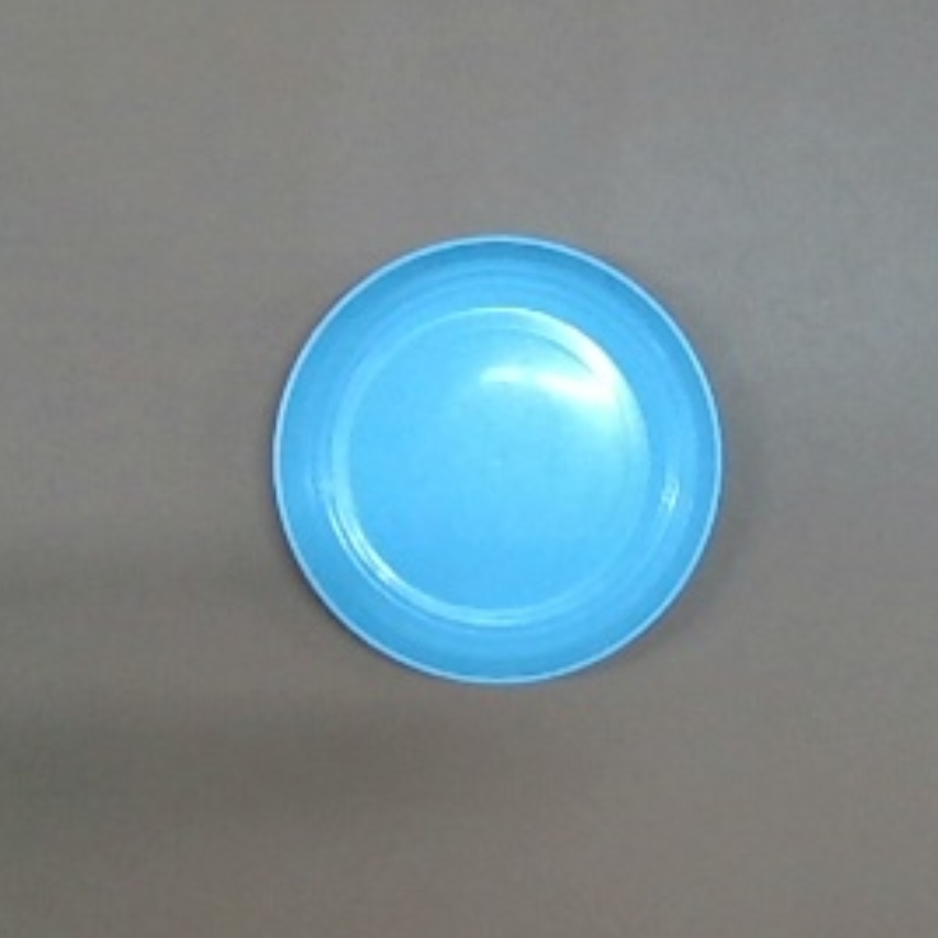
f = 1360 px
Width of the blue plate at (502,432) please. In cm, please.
19.8
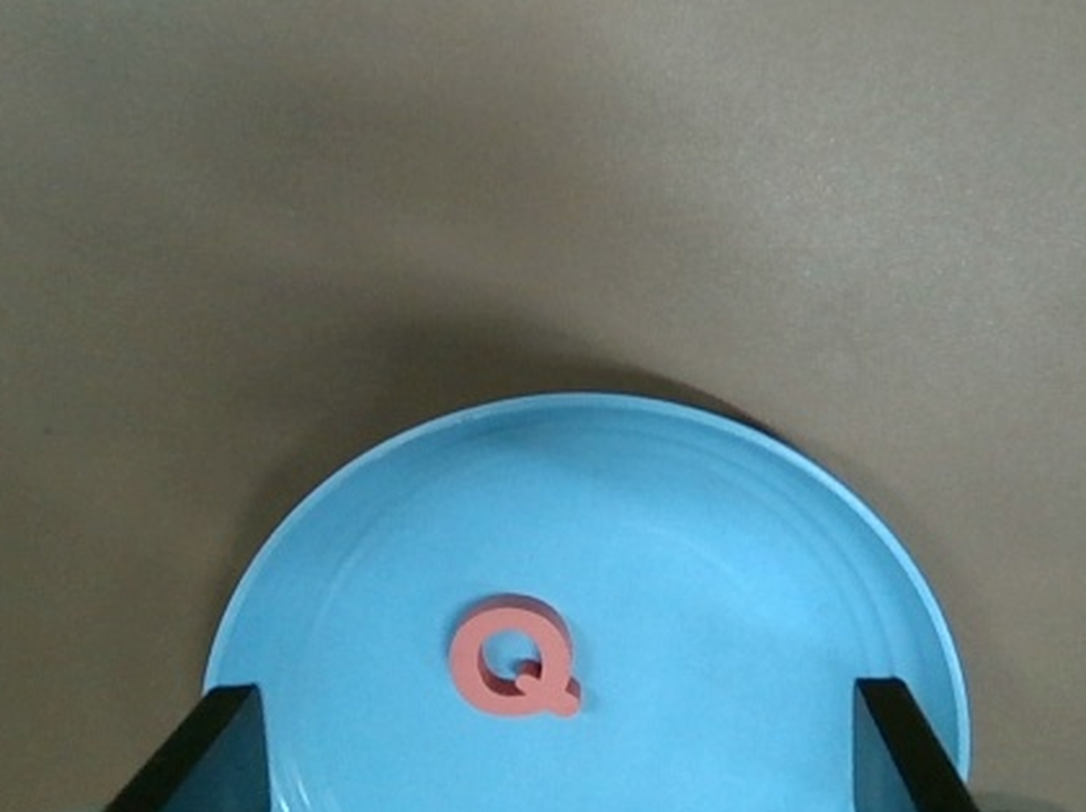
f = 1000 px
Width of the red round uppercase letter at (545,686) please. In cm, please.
3.2
